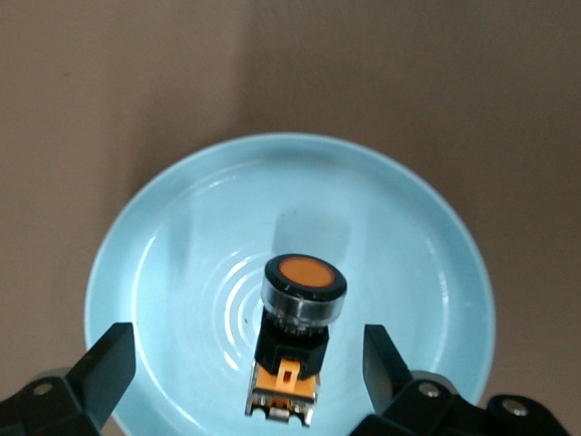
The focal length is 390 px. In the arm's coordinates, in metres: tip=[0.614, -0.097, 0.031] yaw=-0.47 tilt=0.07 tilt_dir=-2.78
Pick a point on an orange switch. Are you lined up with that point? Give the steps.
Orange switch: pixel (296, 331)
Going straight down, the gripper lands at: (255, 318)
Offset right in the picture ≈ 0.020 m
Offset up in the picture ≈ 0.011 m (as if seen from straight overhead; perspective puts the point's pixel below the landing spot)
Picture right, in the arm's axes = (cos(yaw), sin(yaw)) = (cos(-0.47), sin(-0.47)) = (0.892, -0.453)
Picture up, in the arm's axes = (-sin(yaw), cos(yaw)) = (0.453, 0.892)
Move = offset right × picture right + offset up × picture up = 0.020 × (0.892, -0.453) + 0.011 × (0.453, 0.892) = (0.023, 0.001) m
Goal = tip + move = (0.614, -0.097) + (0.023, 0.001) = (0.637, -0.096) m
Length of the move = √(0.023² + 0.001²) = 0.023 m
Lined up (within 0.02 m)? 0.023 ≥ 0.02, so no
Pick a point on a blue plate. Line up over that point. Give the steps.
Blue plate: pixel (152, 256)
Going straight down, the gripper lands at: (255, 318)
Offset right in the picture ≈ -0.049 m
Offset up in the picture ≈ 0.034 m
Picture right, in the arm's axes = (cos(yaw), sin(yaw)) = (cos(-0.47), sin(-0.47)) = (0.892, -0.453)
Picture up, in the arm's axes = (-sin(yaw), cos(yaw)) = (0.453, 0.892)
Move = offset right × picture right + offset up × picture up = -0.049 × (0.892, -0.453) + 0.034 × (0.453, 0.892) = (-0.028, 0.053) m
Goal = tip + move = (0.614, -0.097) + (-0.028, 0.053) = (0.586, -0.044) m
Length of the move = √((-0.028)² + 0.053²) = 0.060 m
Lined up to begin with (within 0.02 m)? 0.060 ≥ 0.02, so no
